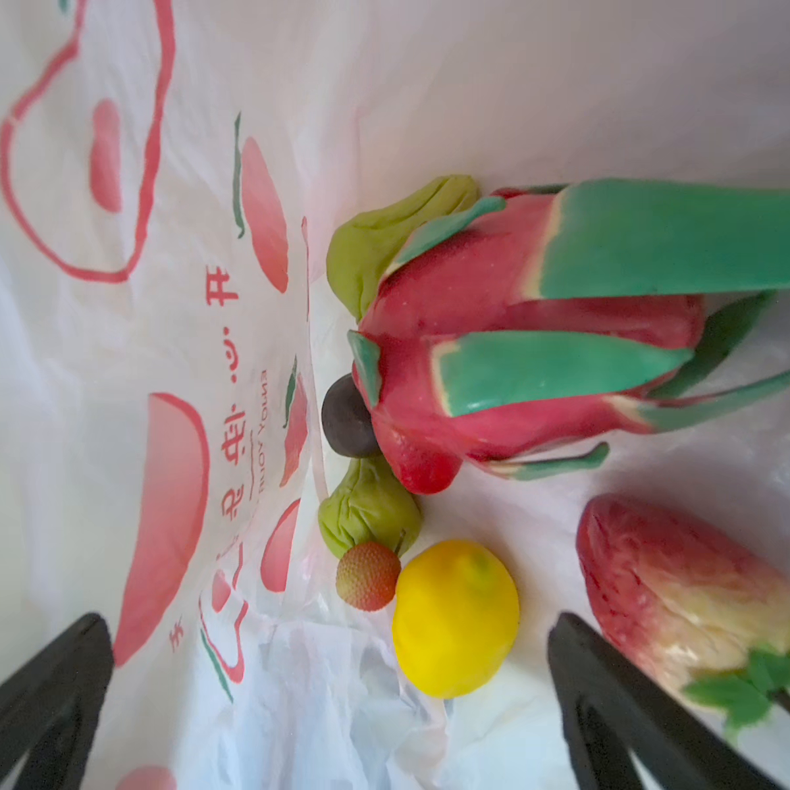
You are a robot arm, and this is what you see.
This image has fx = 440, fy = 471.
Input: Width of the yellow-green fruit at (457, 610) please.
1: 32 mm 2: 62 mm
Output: 2
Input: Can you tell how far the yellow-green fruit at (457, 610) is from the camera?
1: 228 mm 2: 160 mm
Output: 1
